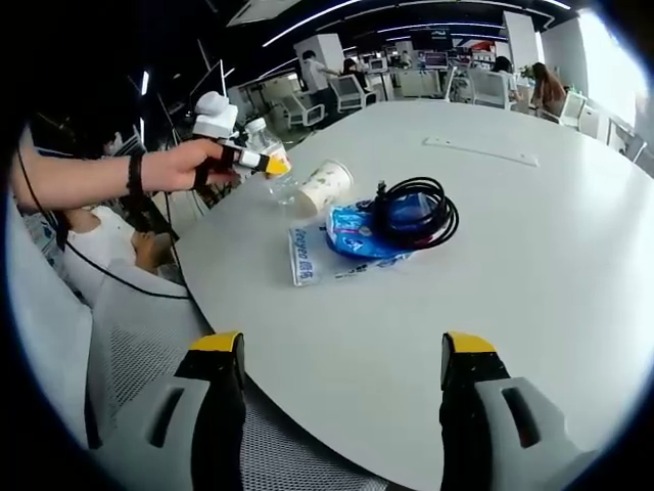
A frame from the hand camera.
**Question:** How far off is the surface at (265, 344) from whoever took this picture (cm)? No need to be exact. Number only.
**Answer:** 21

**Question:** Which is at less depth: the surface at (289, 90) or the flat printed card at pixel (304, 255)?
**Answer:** flat printed card at pixel (304, 255)

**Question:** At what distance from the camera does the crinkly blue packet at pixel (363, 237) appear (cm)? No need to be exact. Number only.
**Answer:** 25

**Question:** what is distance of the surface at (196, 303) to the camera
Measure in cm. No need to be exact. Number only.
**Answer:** 29

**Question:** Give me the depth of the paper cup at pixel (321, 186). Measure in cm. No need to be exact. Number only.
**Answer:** 33

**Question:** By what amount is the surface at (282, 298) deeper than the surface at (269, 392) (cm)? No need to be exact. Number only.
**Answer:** 8

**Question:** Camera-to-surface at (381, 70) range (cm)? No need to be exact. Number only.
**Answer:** 260

